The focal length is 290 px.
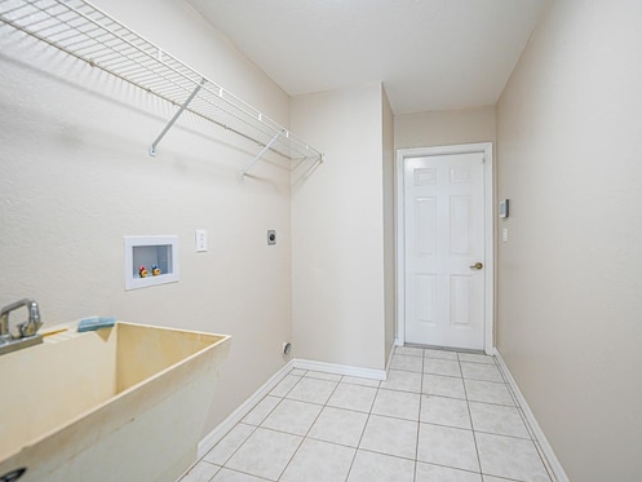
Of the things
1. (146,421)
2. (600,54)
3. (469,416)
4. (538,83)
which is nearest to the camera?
(146,421)

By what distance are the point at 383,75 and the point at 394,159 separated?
0.91 metres

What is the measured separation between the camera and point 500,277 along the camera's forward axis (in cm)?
240

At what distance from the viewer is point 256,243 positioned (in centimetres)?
204

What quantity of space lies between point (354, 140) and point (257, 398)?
2.02 metres

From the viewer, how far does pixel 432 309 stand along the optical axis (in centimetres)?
281

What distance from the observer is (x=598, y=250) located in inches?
37.5

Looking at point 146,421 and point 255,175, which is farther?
point 255,175

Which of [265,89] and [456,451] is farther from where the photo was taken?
[265,89]

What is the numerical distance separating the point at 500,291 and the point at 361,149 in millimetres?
1747

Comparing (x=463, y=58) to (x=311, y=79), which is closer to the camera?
(x=463, y=58)

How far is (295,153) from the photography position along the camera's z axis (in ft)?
7.89

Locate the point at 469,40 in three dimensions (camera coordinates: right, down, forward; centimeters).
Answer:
(93, -124, 164)

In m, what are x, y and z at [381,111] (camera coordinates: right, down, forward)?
(0.49, -1.01, 2.16)

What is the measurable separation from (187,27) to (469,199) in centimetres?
249

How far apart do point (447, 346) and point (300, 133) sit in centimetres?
246

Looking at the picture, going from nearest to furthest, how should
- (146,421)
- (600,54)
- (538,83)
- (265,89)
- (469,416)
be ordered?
(146,421) < (600,54) < (538,83) < (469,416) < (265,89)

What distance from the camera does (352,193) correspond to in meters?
2.26

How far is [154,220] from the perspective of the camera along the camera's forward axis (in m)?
1.36

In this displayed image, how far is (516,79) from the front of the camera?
6.13 feet

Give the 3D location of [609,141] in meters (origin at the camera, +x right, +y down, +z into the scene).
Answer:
(1.00, -0.35, 0.88)

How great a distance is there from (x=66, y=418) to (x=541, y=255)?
6.92 feet

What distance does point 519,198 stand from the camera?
5.97ft
